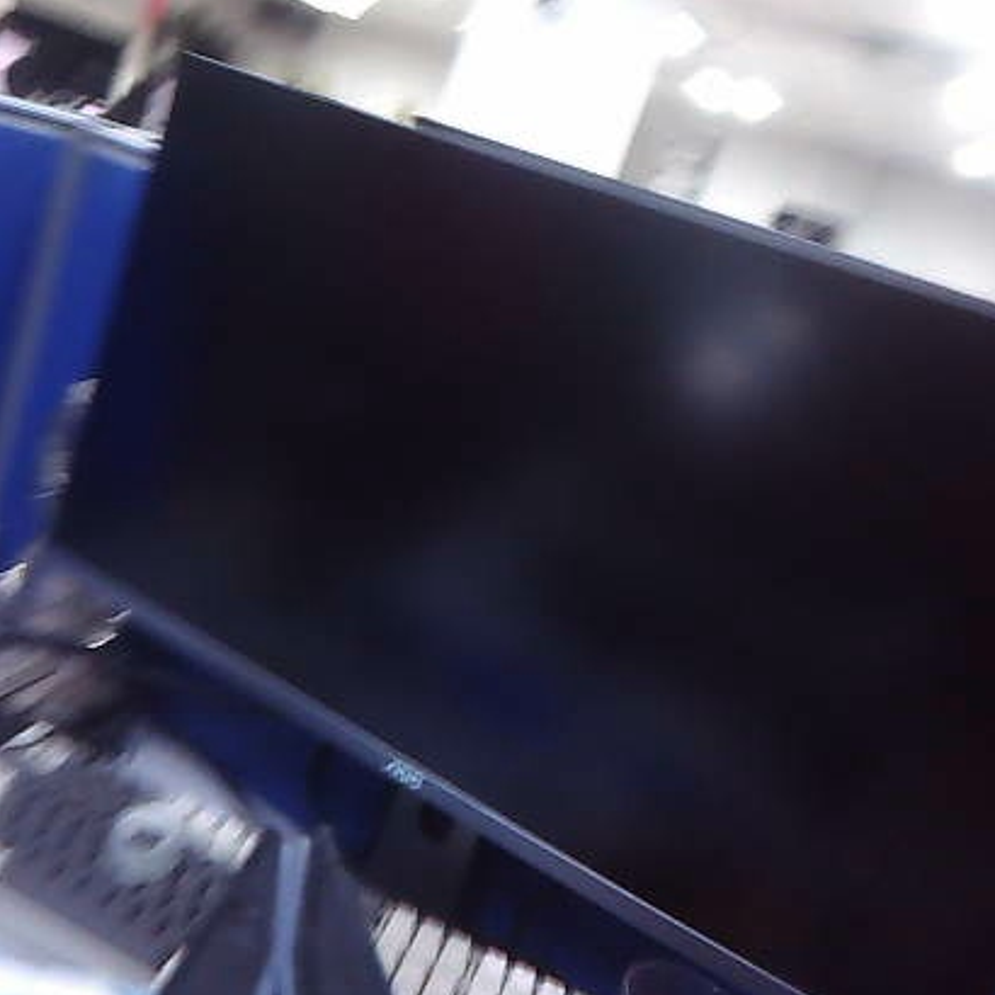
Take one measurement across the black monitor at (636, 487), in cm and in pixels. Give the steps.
True size: about 34.7 cm
Edges: (526, 831), (722, 221)
Apparent size = sqrt((722 - 526)^2 + (831 - 221)^2) = 641 px
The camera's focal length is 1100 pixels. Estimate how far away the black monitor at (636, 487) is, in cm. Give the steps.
Depth = focal length * true size / apparent size = 1100 * 34.7 / 641 = 59.5 cm
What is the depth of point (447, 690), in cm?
63.6
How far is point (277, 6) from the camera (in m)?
5.736
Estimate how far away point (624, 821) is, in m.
0.592
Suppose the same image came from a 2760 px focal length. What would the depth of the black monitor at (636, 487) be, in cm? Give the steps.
Depth = focal length * true size / apparent size = 2760 * 34.7 / 641 = 149.4 cm
